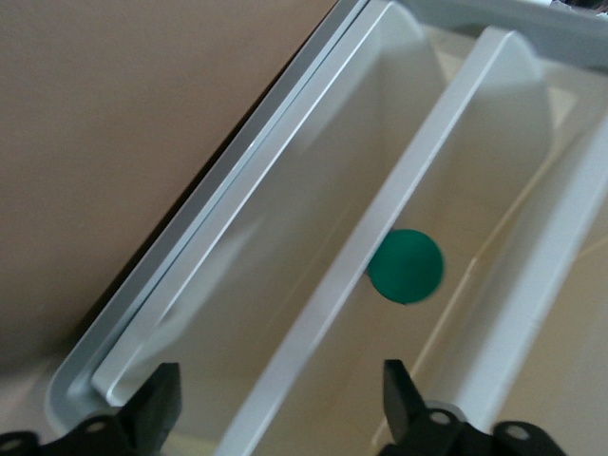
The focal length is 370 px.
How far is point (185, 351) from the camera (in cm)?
19.3
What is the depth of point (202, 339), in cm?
20.2
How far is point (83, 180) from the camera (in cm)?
12.9
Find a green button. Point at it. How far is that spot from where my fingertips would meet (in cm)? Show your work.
Where the fingertips would meet: at (283, 371), depth ≈ 16.4 cm
Green button: at (406, 265), depth ≈ 21.3 cm
Ahead = object depth − fingertip depth = 21.3 − 16.4 = 4.9 cm
Right of the fingertips ≈ 6.8 cm
Down from the fingertips ≈ -4.3 cm
Straight-line distance = √(ahead² + right² + down²) = √(4.9² + 6.8² + (-4.3)²) = 9.4 cm
